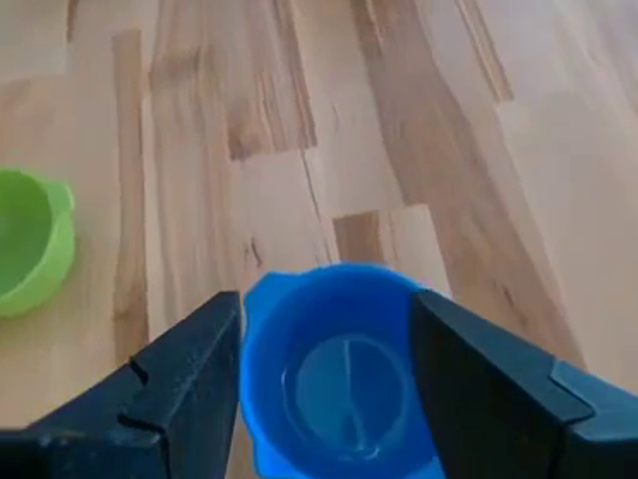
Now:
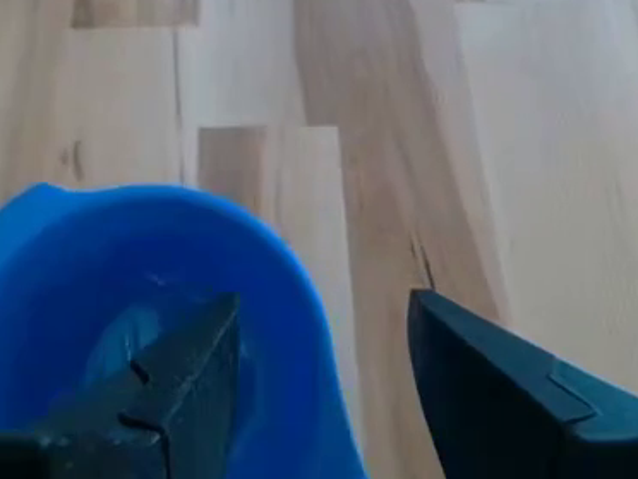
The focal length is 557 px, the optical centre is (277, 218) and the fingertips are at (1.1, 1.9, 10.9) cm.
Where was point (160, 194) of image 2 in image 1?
[340, 269]
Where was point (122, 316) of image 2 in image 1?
[305, 362]
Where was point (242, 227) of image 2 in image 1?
[398, 285]
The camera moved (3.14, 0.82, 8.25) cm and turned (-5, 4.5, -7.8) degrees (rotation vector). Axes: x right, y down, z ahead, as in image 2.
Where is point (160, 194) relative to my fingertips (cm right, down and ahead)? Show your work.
Same point in image 1: (340, 269)
Lens distortion: small
Without the rotation = (340, 269) rotated by (5, -4.5, 7.8) degrees = (292, 225)
Disparity in x = 292 - 160 = 132 px
Pixels from centre = 292 - 277 = 15 px
Depth = (focal length * move right - pixels from centre * move ahead) / disparity = (557 * 3.14 - 15 * 8.25) / 132 = (1748.98 - 123.75) / 132 = 1625.23 / 132 = 12.3 cm
Right of the camera = (x - centre x) * depth / focal length = (160 - 277) * 12.3 / 557 = -2.6 cm
Down from the camera = (y - centre y) * depth / focal length = (194 - 218) * 12.3 / 557 = -0.5 cm
Offset = (right, down, depth) - fingertips = (-2.6, -0.5, 12.3) - (1.1, 1.9, 10.9) = (-3.7, -2.4, 1.4) cm
If I closed now, would that point be between the fingertips? no
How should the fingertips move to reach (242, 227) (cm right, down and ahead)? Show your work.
Same point in image 1: (398, 285)
Lens distortion: small
Without the rotation = (398, 285) rotated by (5, -4.5, 7.8) degrees = (346, 248)
Disparity in x = 346 - 242 = 104 px
Pixels from centre = 346 - 277 = 69 px
Depth = (focal length * move right - pixels from centre * move ahead) / disparity = (557 * 3.14 - 69 * 8.25) / 104 = (1748.98 - 569.25) / 104 = 1179.73 / 104 = 11.3 cm
Right of the camera = (x - centre x) * depth / focal length = (242 - 277) * 11.3 / 557 = -0.7 cm
Down from the camera = (y - centre y) * depth / focal length = (227 - 218) * 11.3 / 557 = 0.2 cm
Offset = (right, down, depth) - fingertips = (-0.7, 0.2, 11.3) - (1.1, 1.9, 10.9) = (-1.8, -1.7, 0.4) cm
If I closed now, would that point be between the fingertips? maybe
